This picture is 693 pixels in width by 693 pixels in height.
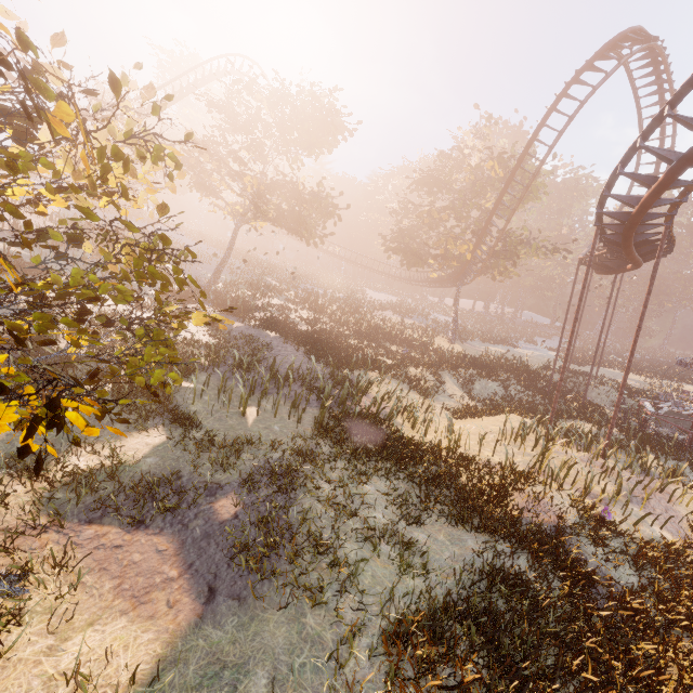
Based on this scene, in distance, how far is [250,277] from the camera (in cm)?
3334

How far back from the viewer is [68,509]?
5.63 metres

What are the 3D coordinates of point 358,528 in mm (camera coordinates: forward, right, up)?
(6742, 242, -3550)

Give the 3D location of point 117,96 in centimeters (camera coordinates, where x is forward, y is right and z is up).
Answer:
(277, -183, 199)

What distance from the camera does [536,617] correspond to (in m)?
5.97

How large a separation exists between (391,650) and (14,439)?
8131mm

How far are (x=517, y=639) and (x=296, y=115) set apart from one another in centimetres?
2549

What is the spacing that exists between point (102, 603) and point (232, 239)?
2402 cm

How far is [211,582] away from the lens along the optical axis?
509 cm

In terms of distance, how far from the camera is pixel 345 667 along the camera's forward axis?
14.0 ft

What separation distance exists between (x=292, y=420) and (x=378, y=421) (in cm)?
337

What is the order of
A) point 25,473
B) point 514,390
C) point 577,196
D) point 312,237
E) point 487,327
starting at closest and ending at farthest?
point 25,473 → point 514,390 → point 312,237 → point 487,327 → point 577,196

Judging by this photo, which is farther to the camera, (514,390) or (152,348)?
(514,390)

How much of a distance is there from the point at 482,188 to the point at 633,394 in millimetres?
20037

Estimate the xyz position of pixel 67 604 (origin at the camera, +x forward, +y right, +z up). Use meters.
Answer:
(4.44, -3.57, -3.31)

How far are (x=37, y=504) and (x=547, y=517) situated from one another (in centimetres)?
1100

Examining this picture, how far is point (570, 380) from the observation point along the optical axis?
93.0ft

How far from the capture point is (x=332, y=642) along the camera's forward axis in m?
4.54

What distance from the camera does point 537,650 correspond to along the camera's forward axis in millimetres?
5145

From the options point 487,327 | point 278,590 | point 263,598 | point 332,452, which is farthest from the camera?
point 487,327

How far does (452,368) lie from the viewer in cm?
2370

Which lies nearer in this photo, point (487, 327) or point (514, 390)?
point (514, 390)
